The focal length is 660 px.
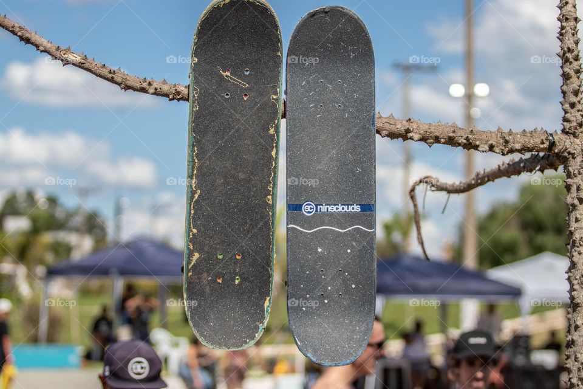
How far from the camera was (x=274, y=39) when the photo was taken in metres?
3.21

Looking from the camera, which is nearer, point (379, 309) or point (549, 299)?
point (379, 309)

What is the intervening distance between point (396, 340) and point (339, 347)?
24.0 m

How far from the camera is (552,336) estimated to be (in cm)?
1162

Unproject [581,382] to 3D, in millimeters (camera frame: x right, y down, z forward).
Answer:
(1205, 779, 2746)

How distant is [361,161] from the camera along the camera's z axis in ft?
10.3

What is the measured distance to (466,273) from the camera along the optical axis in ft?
31.1

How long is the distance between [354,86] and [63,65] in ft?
4.44

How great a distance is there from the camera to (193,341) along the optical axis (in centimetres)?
815

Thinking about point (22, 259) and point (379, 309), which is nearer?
point (379, 309)

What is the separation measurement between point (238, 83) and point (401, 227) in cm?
2718

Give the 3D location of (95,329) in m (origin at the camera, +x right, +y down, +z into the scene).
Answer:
(-3.17, 2.18, 10.66)

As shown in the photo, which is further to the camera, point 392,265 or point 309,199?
point 392,265

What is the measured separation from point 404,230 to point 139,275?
55.2 feet

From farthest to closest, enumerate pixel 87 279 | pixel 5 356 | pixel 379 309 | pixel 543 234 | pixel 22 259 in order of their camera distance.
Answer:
pixel 543 234 > pixel 22 259 > pixel 87 279 > pixel 379 309 > pixel 5 356

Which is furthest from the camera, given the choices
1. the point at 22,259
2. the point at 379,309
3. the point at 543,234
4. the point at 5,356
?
the point at 543,234

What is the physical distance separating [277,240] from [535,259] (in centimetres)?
707

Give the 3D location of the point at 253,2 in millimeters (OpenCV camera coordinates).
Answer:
(-184, -930, 3205)

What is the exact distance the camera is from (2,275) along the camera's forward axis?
24984 mm

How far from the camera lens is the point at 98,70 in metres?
2.98

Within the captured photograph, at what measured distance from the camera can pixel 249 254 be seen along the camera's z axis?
10.3 feet

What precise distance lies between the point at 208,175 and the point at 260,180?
0.82ft

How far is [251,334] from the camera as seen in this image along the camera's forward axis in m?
3.08
